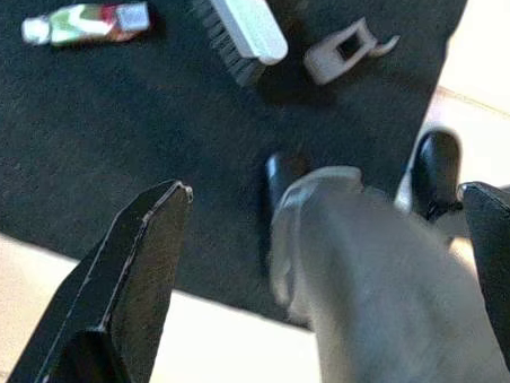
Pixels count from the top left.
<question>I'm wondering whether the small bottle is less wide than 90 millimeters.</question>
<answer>Yes</answer>
